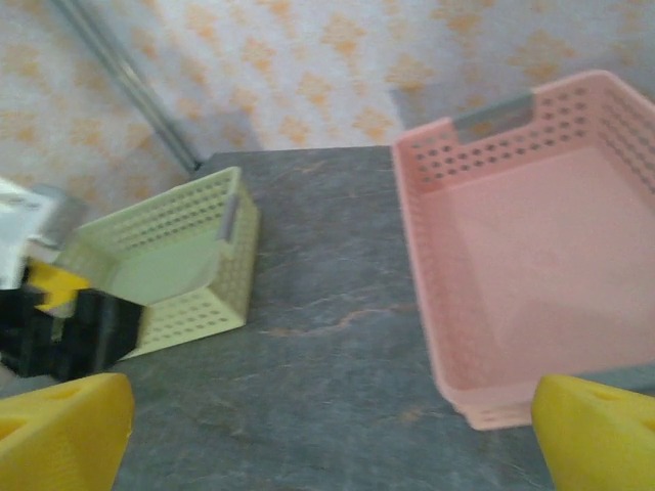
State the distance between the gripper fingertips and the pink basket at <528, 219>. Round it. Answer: 36cm.
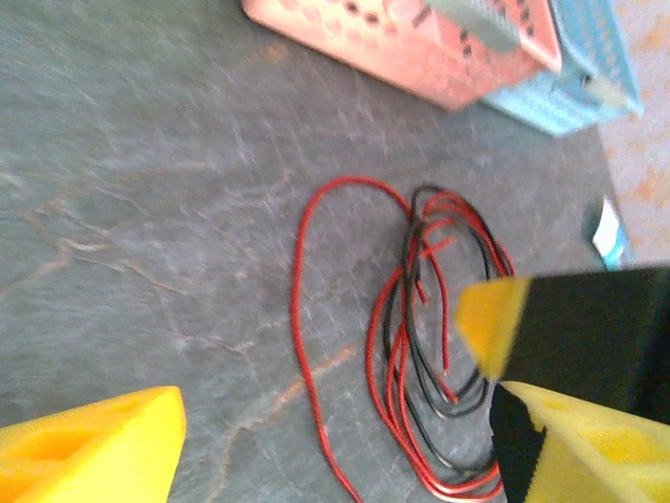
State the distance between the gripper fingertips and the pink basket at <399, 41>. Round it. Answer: 22cm.
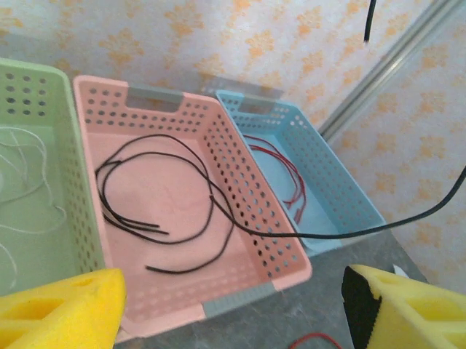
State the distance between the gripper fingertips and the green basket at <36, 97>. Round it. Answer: 35cm.
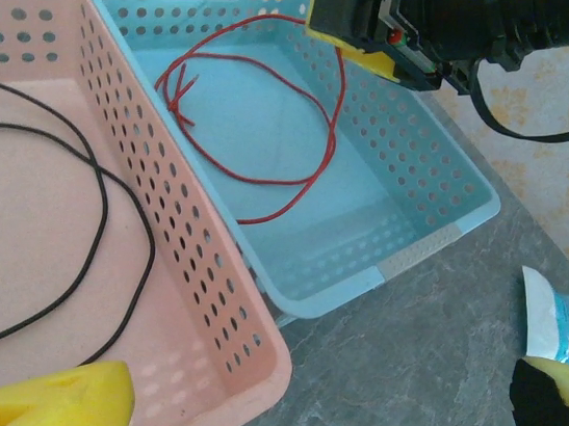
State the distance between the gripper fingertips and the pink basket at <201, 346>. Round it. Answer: 17cm.
